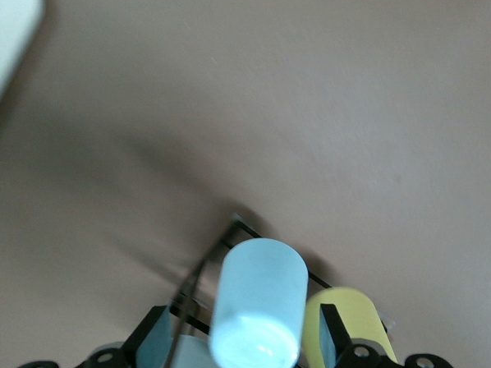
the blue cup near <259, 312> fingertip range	3.5 cm.
